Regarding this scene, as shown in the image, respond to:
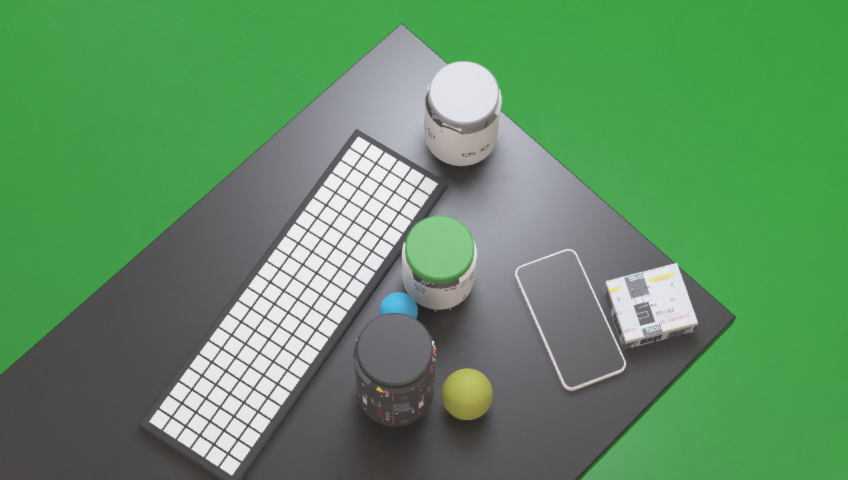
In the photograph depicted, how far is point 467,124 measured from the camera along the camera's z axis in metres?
1.922

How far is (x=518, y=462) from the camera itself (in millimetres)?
1887

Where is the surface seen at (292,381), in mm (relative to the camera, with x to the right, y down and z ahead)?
(-146, 157, 1902)

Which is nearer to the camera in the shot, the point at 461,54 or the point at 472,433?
the point at 472,433

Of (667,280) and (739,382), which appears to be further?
(739,382)

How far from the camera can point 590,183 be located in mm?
2868

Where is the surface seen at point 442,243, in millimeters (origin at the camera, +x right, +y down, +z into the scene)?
(20, 4, 1876)

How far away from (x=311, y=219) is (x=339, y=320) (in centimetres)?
12.8

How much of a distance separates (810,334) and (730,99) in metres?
0.437

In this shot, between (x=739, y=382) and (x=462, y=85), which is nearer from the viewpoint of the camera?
(x=462, y=85)

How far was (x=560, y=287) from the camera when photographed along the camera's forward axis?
1957 mm

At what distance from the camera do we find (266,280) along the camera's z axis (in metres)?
1.950

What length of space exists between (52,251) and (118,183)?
0.159 metres

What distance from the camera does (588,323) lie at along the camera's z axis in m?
1.941

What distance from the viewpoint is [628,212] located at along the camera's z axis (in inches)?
112.18

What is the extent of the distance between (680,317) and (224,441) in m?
0.527

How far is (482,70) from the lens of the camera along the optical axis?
76.58 inches

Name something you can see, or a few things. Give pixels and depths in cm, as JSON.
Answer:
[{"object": "keyboard", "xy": [293, 309], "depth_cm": 193.4}]
